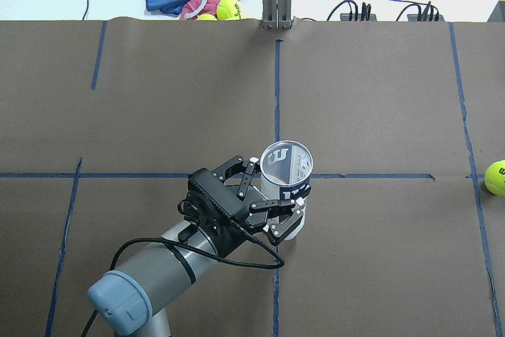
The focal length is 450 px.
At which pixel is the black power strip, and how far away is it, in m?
(346, 11), 1.149 m
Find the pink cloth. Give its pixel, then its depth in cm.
(189, 7), 116.6 cm
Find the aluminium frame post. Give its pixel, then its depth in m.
(276, 14), 0.991 m
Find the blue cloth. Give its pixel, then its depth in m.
(174, 7), 1.173 m
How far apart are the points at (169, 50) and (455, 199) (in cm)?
70.5
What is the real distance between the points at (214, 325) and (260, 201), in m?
0.282
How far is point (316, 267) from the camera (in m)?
0.831
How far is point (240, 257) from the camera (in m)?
0.836
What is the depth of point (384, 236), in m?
0.855
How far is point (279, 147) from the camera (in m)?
0.672
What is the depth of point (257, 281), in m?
0.821
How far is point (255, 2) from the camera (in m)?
1.200
